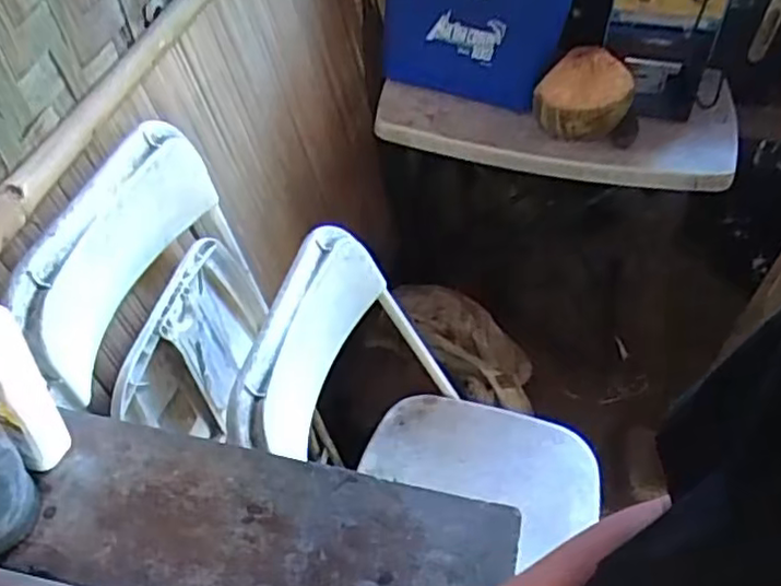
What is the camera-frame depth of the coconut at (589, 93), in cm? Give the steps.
Edges: (533, 93), (634, 93)
Real size parallel to the image plane ≈ 19.8 cm
Size in the image = 634 - 533 = 101 px
Focal length ≈ 720 px
Depth = focal length * real size / size in the image = 720 * 19.8 / 101 = 141.1 cm
